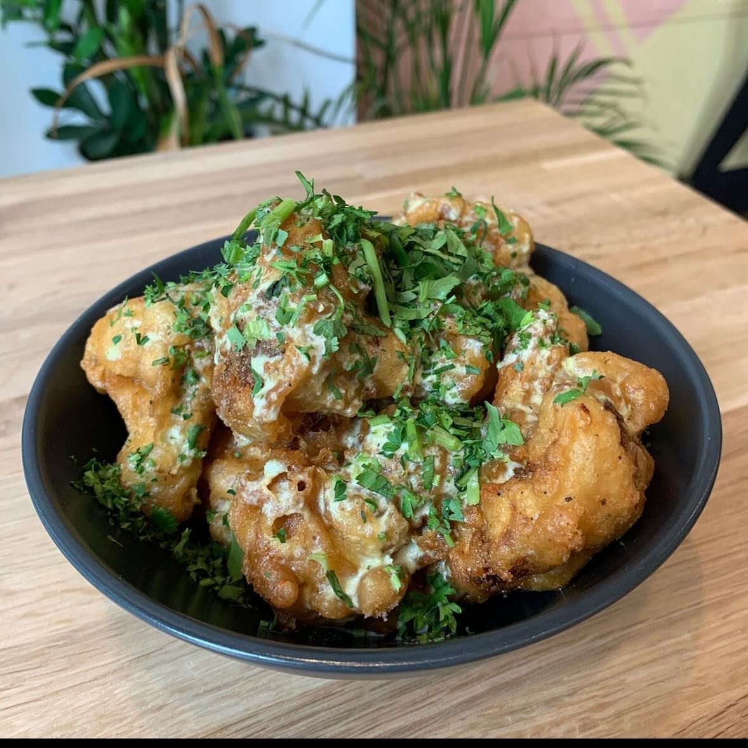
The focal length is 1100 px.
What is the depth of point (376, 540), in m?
0.314
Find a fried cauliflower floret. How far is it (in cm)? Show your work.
Location: (564, 481)
Endpoints: (479, 600), (646, 366)
Size in the image = sqrt((646 - 479)^2 + (600 - 366)^2) = 287 px
Real size ≈ 8.2 cm
Depth = focal length * real size / size in the image = 1100 * 8.2 / 287 = 31.4 cm
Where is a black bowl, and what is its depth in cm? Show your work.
Location: (331, 647)
Endpoints: (43, 522), (714, 475)
Size in the image = sqrt((714 - 43)^2 + (522 - 475)^2) = 673 px
Real size ≈ 19.7 cm
Depth = focal length * real size / size in the image = 1100 * 19.7 / 673 = 32.2 cm
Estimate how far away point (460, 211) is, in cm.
40.0
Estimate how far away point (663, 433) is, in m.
0.355
